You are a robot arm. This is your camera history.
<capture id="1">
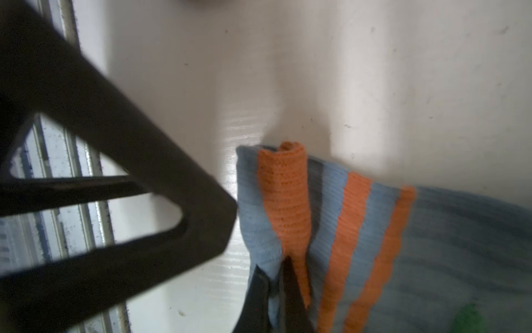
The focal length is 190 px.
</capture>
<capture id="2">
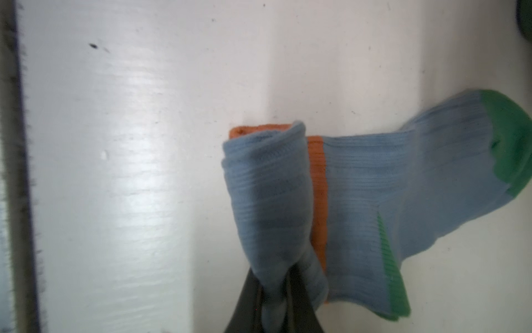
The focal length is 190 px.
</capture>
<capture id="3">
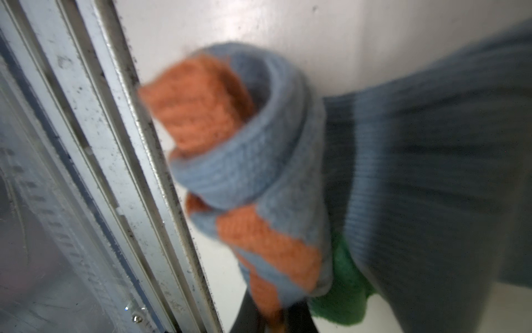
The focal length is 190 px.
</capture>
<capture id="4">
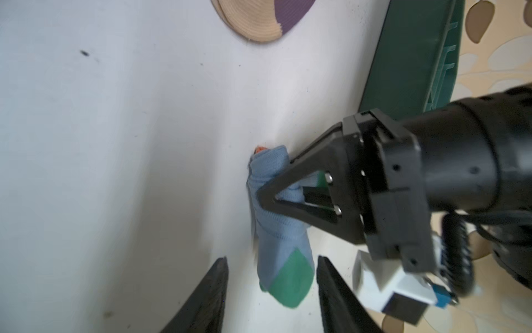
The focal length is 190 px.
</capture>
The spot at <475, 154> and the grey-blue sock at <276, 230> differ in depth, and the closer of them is the spot at <475, 154>.
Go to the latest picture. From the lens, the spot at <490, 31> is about 491 millimetres away.
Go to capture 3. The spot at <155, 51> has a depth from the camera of 76 millimetres.
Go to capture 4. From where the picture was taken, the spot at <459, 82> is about 523 millimetres away.
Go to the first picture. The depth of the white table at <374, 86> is 85 millimetres.
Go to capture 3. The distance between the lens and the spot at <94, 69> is 85 millimetres.
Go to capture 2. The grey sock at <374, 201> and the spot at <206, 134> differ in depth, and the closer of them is the spot at <206, 134>.
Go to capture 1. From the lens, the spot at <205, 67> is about 103 millimetres away.
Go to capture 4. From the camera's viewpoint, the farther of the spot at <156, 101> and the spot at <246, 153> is the spot at <246, 153>.
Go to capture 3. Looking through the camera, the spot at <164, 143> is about 94 millimetres away.
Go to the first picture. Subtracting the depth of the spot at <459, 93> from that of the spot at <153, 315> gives 58 millimetres.
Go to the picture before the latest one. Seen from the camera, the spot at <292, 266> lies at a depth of 62 millimetres.
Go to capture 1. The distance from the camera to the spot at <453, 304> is 83 millimetres.
